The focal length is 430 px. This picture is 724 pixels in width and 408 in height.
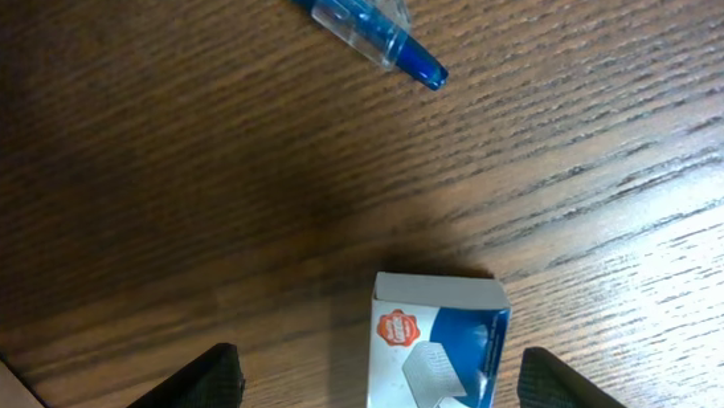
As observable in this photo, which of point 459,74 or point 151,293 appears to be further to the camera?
point 151,293

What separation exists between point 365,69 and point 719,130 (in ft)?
0.256

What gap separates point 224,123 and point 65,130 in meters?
0.038

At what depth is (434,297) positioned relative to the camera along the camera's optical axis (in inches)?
3.65

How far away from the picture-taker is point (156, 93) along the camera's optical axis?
9.8 cm

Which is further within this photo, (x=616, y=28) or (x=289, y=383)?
(x=289, y=383)

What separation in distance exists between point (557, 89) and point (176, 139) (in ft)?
0.281

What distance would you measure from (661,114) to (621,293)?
4.3 centimetres

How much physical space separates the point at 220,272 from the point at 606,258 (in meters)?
0.095

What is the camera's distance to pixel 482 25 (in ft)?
0.288

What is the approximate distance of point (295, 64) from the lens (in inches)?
3.67

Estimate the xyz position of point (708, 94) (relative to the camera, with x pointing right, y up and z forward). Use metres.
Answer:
(0.074, 0.023, 0.088)

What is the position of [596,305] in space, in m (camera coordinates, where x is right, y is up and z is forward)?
(0.059, -0.025, 0.104)

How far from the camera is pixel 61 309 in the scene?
4.60 inches

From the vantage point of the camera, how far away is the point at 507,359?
11.1 centimetres

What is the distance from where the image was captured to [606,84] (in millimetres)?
89

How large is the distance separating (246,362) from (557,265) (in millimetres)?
85

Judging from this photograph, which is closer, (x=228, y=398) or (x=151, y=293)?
(x=228, y=398)

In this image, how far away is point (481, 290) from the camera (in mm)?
95

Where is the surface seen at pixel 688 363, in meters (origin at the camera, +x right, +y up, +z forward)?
(0.085, -0.042, 0.107)

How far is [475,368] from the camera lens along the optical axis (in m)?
0.093
